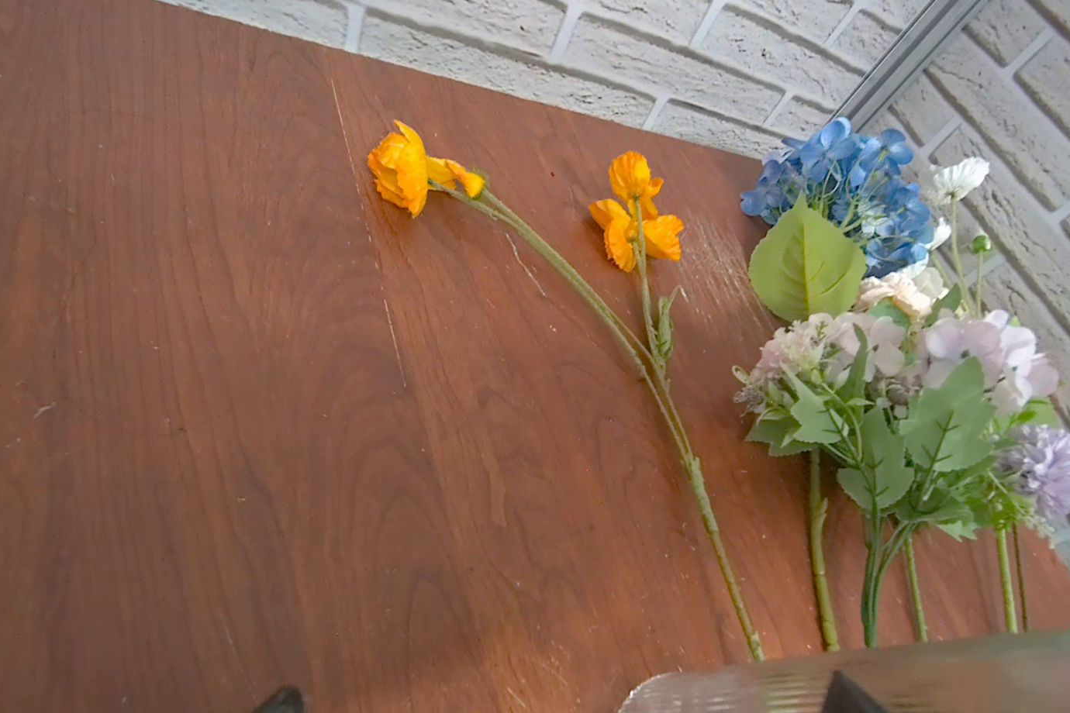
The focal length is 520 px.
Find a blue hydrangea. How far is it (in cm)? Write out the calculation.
Position in the image: (836, 169)
Opposite edges: (779, 151), (933, 228)
Span in pixels = sqrt((933 - 779)**2 + (228 - 151)**2) = 172 px
Real span ~ 16.3 cm
Depth = focal length * real span / span in pixels = 520 * 16.3 / 172 = 49.3 cm
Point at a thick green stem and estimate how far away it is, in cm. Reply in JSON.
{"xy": [489, 204], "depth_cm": 37.0}
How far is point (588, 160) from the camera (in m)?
0.459
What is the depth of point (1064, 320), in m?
0.525
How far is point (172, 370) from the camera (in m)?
0.225
